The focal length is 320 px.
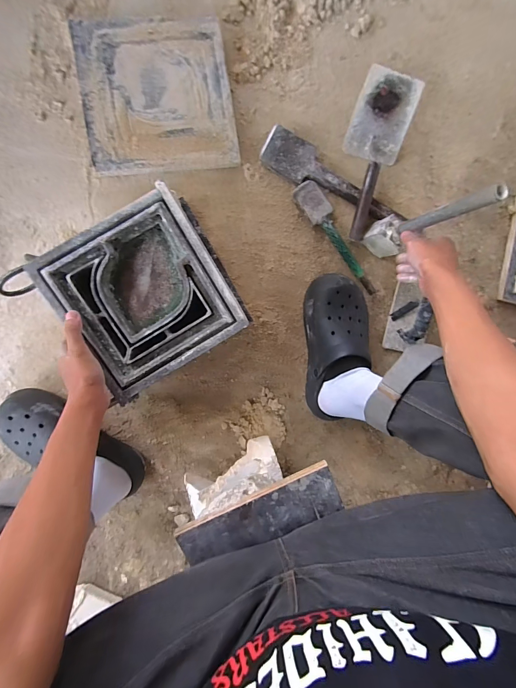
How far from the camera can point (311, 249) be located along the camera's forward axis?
0.620m

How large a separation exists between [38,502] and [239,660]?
231 millimetres

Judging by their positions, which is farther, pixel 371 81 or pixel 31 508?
pixel 371 81

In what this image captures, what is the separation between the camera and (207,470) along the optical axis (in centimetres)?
65.7

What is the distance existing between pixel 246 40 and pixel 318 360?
0.600 m

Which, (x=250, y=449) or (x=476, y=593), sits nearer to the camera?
(x=476, y=593)

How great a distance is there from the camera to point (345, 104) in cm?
61.6

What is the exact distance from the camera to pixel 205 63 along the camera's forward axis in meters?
0.559

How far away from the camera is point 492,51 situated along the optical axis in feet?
2.073

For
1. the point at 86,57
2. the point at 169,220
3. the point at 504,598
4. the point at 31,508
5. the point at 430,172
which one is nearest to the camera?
the point at 504,598

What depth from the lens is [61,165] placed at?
0.565 metres

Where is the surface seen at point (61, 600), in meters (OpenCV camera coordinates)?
(-0.173, 0.226, 0.284)

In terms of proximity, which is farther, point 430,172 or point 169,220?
point 430,172

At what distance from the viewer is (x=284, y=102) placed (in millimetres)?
604

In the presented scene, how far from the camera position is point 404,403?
45.1cm

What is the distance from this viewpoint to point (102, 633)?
0.317 metres

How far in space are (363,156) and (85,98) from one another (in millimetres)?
500

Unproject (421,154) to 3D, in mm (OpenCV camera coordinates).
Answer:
(321, -372, 633)

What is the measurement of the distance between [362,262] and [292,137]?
0.265 meters

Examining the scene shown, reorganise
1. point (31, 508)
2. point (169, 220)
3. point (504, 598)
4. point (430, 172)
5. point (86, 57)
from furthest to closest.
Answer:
point (430, 172), point (86, 57), point (169, 220), point (31, 508), point (504, 598)

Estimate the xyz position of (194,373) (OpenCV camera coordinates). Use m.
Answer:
(-0.122, 0.057, 0.624)

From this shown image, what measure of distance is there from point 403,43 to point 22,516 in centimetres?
95.5

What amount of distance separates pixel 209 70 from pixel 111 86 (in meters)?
0.169
